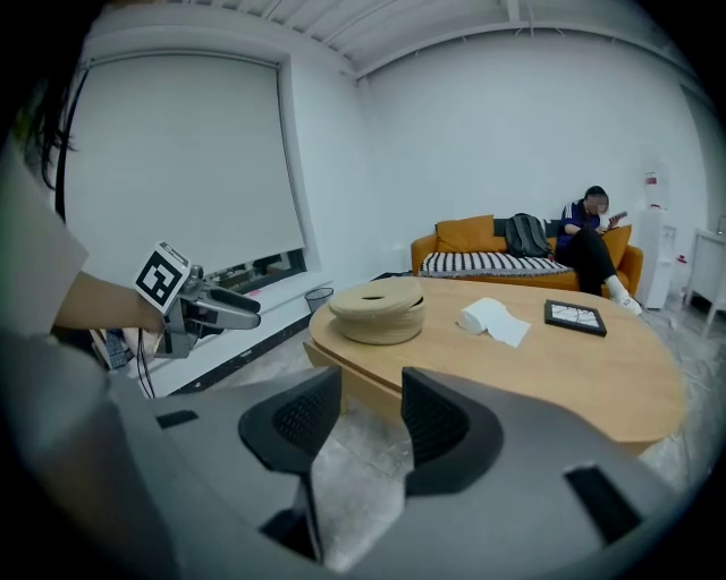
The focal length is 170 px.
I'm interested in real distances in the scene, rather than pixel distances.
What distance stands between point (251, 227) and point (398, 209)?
4.918 feet

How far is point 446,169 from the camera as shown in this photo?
1382mm

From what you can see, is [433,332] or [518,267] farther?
[518,267]

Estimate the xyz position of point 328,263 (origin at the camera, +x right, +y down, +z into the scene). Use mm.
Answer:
(-334, -204, 1445)

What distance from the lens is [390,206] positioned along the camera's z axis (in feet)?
6.165

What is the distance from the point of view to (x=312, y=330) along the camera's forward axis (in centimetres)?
44.0

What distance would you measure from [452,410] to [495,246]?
1.556m

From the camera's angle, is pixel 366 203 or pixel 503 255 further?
pixel 366 203

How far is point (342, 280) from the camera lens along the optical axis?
5.240ft

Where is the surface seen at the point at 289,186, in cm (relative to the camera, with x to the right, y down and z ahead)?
(-63.8, -83.3, 122.3)

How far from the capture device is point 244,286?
3.934ft

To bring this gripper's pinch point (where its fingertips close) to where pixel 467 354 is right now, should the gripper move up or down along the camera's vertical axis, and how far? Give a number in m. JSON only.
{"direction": "down", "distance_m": 0.068}

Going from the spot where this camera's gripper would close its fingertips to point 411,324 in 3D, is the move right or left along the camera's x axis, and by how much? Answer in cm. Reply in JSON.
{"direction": "right", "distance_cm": 9.3}

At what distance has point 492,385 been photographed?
0.650ft

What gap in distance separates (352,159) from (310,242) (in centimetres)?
101.5

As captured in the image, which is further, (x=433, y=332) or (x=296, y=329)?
(x=296, y=329)

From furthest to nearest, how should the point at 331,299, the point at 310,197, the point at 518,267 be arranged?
the point at 310,197
the point at 518,267
the point at 331,299

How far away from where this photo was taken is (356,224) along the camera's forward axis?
167.3 centimetres

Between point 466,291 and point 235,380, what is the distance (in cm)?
130.5

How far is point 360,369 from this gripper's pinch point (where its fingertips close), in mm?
218

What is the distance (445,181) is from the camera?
1440 mm

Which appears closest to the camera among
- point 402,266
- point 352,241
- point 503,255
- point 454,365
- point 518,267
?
point 454,365

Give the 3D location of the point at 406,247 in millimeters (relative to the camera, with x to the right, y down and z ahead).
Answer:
(463, -465, 1952)

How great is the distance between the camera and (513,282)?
876 millimetres

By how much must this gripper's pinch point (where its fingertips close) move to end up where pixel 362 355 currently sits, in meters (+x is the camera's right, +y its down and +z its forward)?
(-0.002, 0.082, 0.217)

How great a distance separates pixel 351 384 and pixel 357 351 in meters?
0.076
